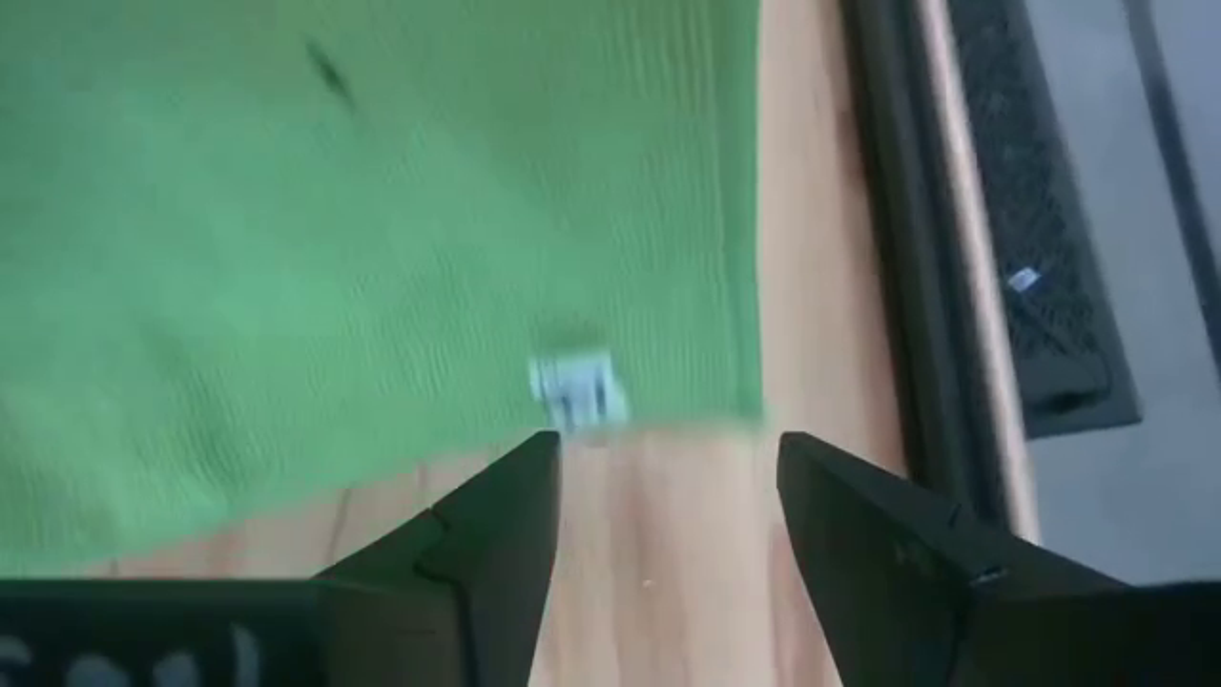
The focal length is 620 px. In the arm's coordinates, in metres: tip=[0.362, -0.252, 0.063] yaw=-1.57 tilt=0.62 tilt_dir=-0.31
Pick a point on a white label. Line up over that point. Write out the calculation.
White label: pixel (571, 390)
Spot straight below the gripper: (596, 467)
Gap right in the image ≈ -0.008 m
Gap up in the image ≈ 0.022 m
Image right, in the arm's axes = (cos(yaw), sin(yaw)) = (cos(-1.57), sin(-1.57)) = (0.001, -1.000)
Image up, in the arm's axes = (-sin(yaw), cos(yaw)) = (1.000, 0.001)
Move = gap right * image right + gap up * image up = -0.008 * (0.001, -1.000) + 0.022 * (1.000, 0.001) = (0.022, 0.008) m
Goal = tip + move = (0.362, -0.252) + (0.022, 0.008) = (0.384, -0.244) m
Distance to move = sqrt(0.022^2 + 0.008^2) = 0.023 m
Lined up before moving (within 0.02 m)? 0.023 >= 0.02, so no
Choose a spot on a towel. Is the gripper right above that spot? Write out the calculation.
Towel: pixel (382, 210)
Spot straight below the gripper: (596, 467)
Gap right in the image ≈ -0.064 m
Gap up in the image ≈ 0.070 m
Image right, in the arm's axes = (cos(yaw), sin(yaw)) = (cos(-1.57), sin(-1.57)) = (0.001, -1.000)
Image up, in the arm's axes = (-sin(yaw), cos(yaw)) = (1.000, 0.001)
Move = gap right * image right + gap up * image up = -0.064 * (0.001, -1.000) + 0.070 * (1.000, 0.001) = (0.070, 0.064) m
Goal = tip + move = (0.362, -0.252) + (0.070, 0.064) = (0.432, -0.188) m
Distance to move = sqrt(0.070^2 + 0.064^2) = 0.095 m
Lined up (within 0.02 m)? 0.095 >= 0.02, so no
